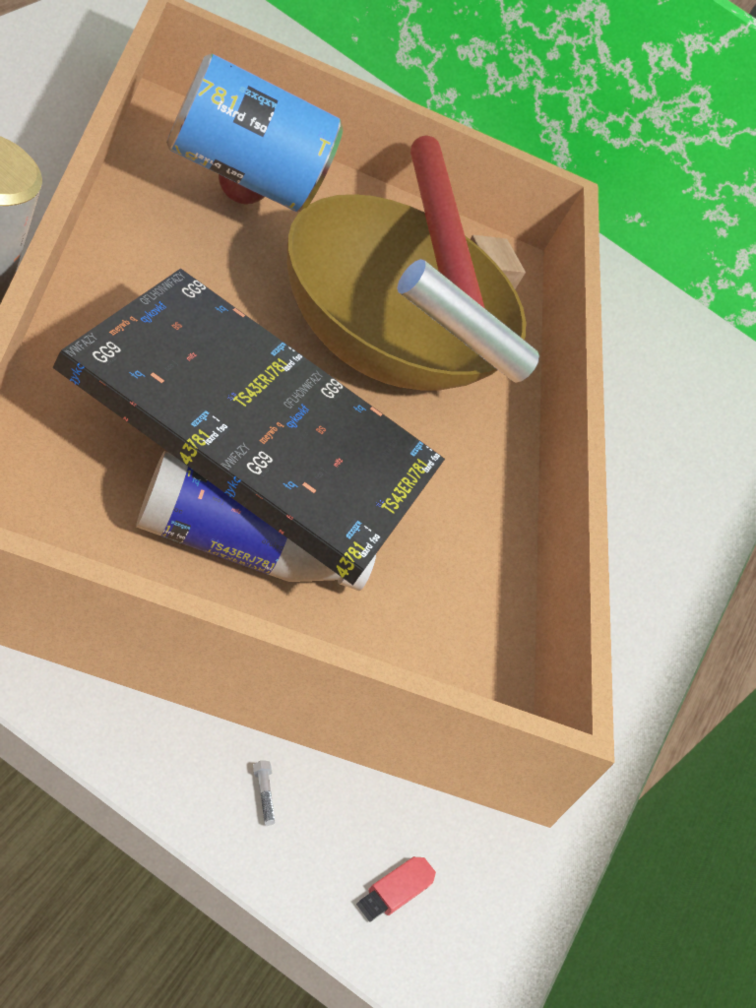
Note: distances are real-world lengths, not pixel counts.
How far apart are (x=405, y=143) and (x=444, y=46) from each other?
157 millimetres

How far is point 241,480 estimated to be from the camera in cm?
80.8

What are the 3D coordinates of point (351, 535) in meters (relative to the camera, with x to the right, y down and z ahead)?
(-0.015, 0.018, 0.822)

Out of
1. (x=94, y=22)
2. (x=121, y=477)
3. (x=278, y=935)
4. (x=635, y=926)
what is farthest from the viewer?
(x=635, y=926)

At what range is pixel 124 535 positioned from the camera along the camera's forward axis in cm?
83.5

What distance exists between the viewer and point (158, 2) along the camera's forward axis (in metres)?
1.107

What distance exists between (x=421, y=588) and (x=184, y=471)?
7.12 inches

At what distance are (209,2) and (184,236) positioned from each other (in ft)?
1.180

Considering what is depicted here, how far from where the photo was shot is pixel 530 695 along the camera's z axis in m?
0.884

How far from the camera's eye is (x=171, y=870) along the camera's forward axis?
726mm

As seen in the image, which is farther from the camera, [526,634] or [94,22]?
[94,22]

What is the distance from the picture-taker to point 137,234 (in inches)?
40.34

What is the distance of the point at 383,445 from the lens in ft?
2.958

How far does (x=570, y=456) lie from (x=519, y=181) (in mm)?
321

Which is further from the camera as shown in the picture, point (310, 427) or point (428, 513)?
point (428, 513)

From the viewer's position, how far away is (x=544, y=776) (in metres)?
0.790

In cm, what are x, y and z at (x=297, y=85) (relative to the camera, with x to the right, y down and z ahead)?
(-6.6, -34.3, 115.2)
